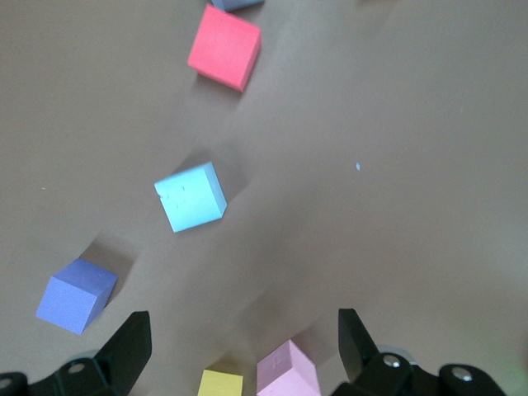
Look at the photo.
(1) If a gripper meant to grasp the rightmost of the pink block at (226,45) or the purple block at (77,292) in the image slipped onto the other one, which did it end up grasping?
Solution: the purple block
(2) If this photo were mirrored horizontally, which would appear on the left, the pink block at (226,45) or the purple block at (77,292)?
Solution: the pink block
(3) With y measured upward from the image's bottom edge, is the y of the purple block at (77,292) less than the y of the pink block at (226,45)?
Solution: yes
